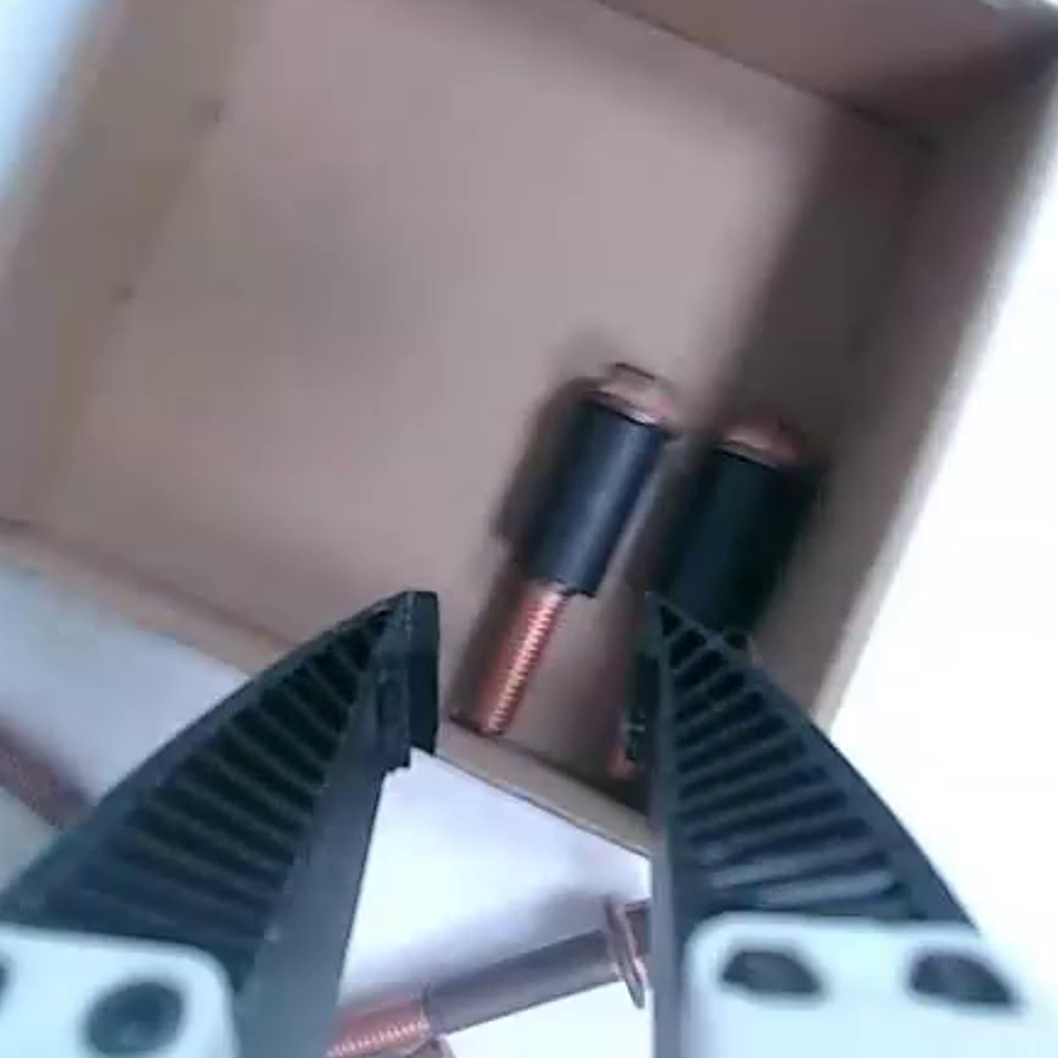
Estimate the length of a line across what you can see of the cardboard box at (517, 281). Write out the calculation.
True span ≈ 15.1 cm
Edge pixels: (58, 102), (930, 442)
Span in pixels = √((930 - 58)² + (442 - 102)²) = 936 px
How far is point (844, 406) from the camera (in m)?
0.21
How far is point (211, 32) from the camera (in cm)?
21.6
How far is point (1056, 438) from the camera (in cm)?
22.1
